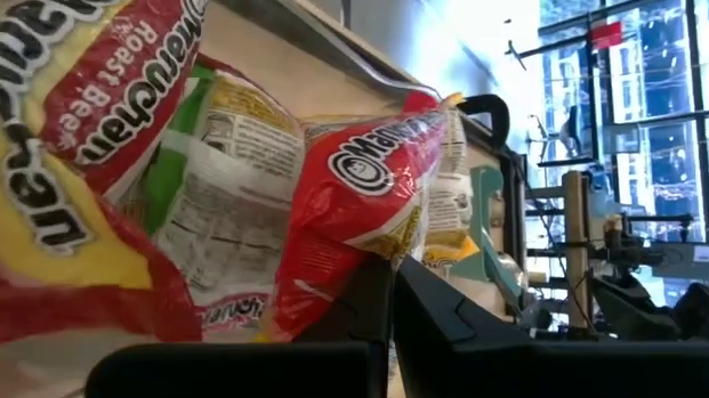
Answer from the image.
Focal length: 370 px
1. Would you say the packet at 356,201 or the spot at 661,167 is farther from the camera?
The spot at 661,167.
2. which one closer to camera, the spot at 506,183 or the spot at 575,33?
The spot at 506,183.
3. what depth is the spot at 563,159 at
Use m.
3.98 m.
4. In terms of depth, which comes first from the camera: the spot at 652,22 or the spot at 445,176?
The spot at 445,176.
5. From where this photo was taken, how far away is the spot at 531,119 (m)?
4.33 m.
